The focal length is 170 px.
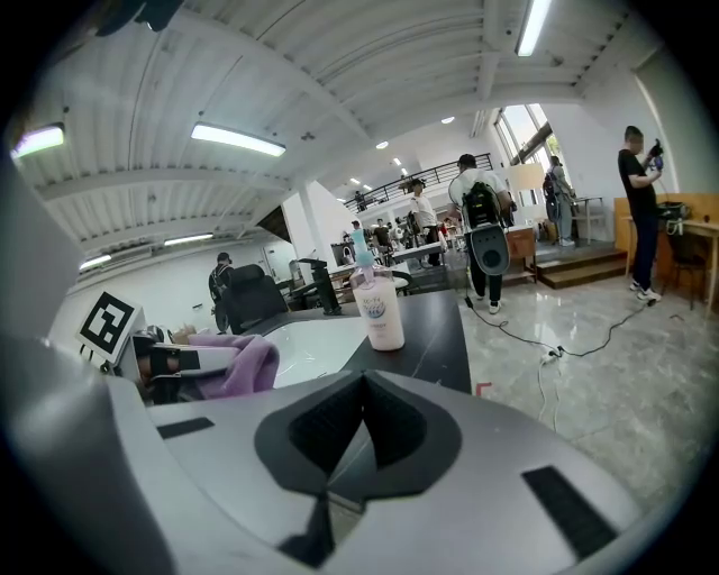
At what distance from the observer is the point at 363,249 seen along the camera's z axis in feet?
0.79

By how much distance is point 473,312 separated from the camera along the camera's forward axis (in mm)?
1656

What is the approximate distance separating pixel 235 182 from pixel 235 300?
230.4 cm

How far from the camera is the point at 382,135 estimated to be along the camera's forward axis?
7.013 ft

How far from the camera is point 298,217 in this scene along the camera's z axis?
3.74m

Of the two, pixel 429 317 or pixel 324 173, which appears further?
pixel 324 173

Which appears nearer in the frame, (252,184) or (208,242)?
(252,184)

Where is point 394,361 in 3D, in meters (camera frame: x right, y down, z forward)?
(0.045, 0.106, 0.231)

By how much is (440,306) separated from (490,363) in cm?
102.4

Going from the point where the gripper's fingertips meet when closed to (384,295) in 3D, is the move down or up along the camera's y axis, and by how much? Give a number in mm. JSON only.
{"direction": "up", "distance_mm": 42}

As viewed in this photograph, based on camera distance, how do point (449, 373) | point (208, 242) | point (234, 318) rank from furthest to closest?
point (208, 242)
point (234, 318)
point (449, 373)

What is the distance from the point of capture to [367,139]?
7.188ft

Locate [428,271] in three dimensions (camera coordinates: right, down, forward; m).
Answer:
(0.973, -0.250, 2.455)

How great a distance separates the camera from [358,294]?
0.25 metres

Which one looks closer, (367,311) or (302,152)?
(367,311)

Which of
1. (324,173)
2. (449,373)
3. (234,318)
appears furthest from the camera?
(324,173)

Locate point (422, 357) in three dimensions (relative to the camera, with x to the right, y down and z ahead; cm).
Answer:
(8.2, 9.8, 22.0)

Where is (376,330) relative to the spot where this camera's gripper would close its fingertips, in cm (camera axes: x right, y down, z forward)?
(2.6, 1.1, 14.1)

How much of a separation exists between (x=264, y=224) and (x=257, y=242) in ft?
2.54

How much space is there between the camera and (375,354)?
0.26m

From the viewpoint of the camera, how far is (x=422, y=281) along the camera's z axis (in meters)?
2.44

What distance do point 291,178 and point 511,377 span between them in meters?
4.24

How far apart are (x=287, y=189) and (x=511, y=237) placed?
12.849 ft

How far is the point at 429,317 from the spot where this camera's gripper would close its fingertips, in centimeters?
27.0

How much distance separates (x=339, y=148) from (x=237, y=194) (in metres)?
2.17

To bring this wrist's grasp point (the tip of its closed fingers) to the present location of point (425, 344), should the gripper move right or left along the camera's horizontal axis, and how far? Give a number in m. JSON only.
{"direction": "right", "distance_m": 0.103}

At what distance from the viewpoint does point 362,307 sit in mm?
251
